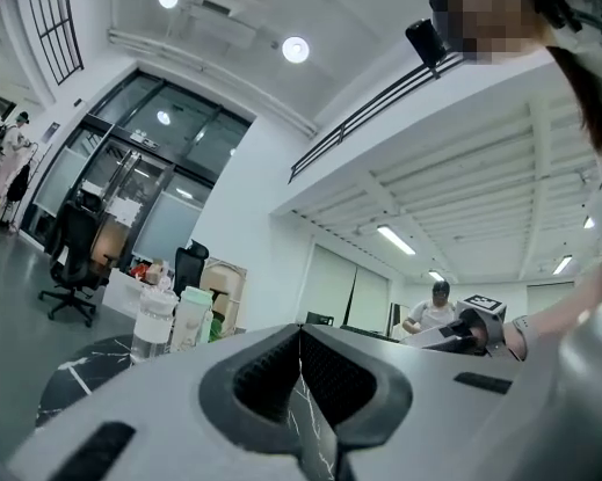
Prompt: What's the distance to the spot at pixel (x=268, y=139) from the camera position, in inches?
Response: It's about 145.6in away.

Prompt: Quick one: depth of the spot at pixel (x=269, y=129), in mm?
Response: 3756mm from the camera.

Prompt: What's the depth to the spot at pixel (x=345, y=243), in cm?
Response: Its depth is about 444.0cm.

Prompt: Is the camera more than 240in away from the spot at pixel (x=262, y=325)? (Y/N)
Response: N.

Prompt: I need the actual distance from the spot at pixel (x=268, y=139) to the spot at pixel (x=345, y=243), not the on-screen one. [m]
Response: approx 3.167m

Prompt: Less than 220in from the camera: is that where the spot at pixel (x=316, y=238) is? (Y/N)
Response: Y.

